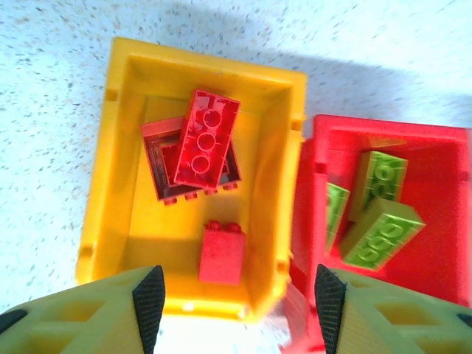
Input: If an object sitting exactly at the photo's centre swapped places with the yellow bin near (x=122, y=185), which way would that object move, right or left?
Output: left
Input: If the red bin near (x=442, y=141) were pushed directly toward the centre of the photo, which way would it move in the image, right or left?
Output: left
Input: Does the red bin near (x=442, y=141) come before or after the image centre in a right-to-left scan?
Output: before
